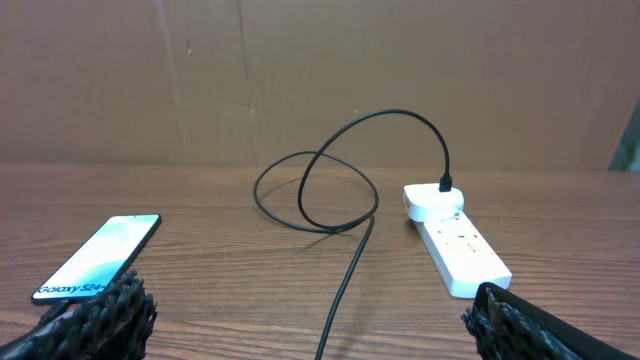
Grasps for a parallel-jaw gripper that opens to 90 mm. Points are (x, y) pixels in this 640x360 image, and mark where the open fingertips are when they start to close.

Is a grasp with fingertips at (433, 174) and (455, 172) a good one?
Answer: Yes

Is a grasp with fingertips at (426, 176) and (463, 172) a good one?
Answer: Yes

